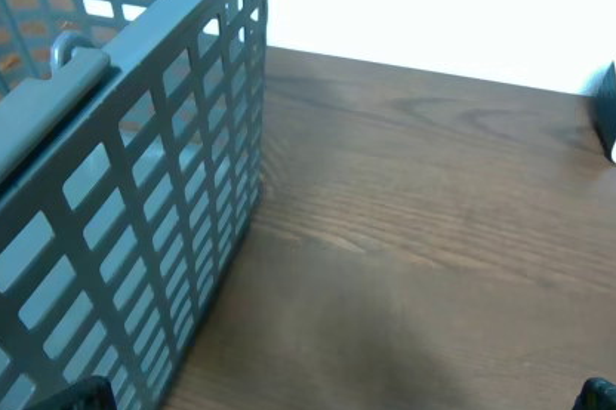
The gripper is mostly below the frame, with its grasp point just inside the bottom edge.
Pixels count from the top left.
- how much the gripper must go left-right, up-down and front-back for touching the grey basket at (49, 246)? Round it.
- I'd say 9cm left, 0cm up and 7cm forward.
